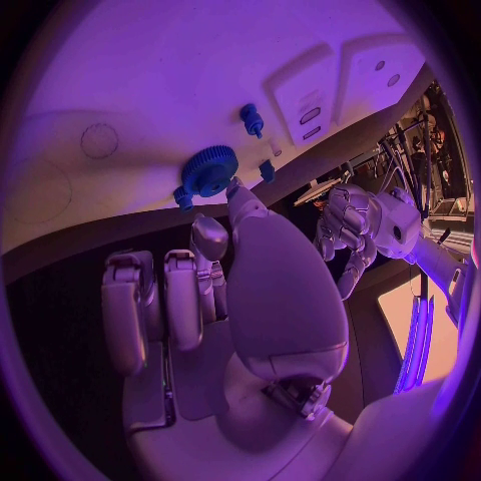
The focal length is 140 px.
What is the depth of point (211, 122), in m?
0.082
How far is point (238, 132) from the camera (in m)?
0.104
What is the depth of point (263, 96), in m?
0.075
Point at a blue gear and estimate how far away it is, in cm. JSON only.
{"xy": [209, 170], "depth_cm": 11.6}
